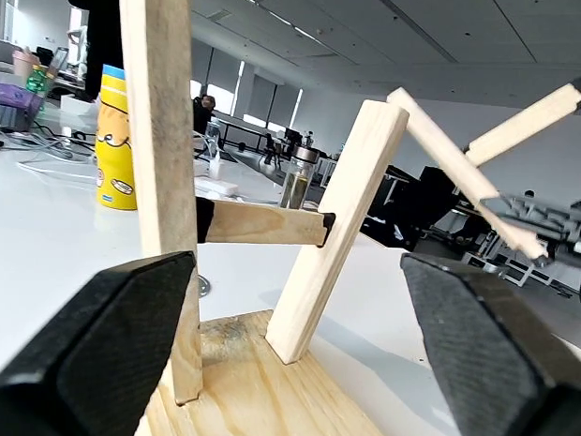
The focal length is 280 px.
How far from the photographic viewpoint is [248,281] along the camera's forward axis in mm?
376

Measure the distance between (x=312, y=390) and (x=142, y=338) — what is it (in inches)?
6.88

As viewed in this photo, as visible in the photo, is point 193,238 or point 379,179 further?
point 379,179

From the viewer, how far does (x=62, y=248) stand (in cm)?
32.9

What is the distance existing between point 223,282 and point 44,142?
24.30 inches

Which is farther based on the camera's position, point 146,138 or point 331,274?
point 331,274

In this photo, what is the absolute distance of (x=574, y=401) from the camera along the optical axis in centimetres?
3.8

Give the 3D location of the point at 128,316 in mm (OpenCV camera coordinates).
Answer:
(-36, 22, 62)

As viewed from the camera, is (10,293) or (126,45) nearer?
(126,45)

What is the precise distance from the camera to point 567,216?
0.24 m

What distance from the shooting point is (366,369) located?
0.28 metres

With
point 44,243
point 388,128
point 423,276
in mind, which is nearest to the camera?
point 423,276

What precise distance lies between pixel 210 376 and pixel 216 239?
3.94 inches

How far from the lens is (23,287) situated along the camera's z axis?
25.3cm

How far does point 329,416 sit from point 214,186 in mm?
625

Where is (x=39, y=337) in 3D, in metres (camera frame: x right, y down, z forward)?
(-0.045, 0.021, 0.049)

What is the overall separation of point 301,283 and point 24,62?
4.716 feet

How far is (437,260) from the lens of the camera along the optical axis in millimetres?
76

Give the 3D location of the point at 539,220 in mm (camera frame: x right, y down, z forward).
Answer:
(225, 3, 254)

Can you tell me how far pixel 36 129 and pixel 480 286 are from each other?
1.08 m

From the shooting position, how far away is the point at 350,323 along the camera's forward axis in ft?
1.13

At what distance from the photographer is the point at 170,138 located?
124 mm

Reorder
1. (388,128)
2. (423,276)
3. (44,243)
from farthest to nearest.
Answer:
(44,243) > (388,128) > (423,276)
